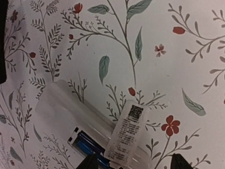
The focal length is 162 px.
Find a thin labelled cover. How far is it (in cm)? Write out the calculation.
Location: (128, 131)
Endpoints: (114, 128), (140, 139)
Apparent size = √((140 − 114)² + (139 − 128)²) = 28 px
Real size ≈ 2.4 cm
Depth = focal length × real size / apparent size = 162 × 2.4 / 28 = 13.9 cm
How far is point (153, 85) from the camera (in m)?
0.14
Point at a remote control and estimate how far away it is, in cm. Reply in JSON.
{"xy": [74, 112], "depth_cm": 13.9}
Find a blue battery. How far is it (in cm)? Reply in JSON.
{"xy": [92, 145], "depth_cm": 13.5}
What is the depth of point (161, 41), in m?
0.14
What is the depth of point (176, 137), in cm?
14.1
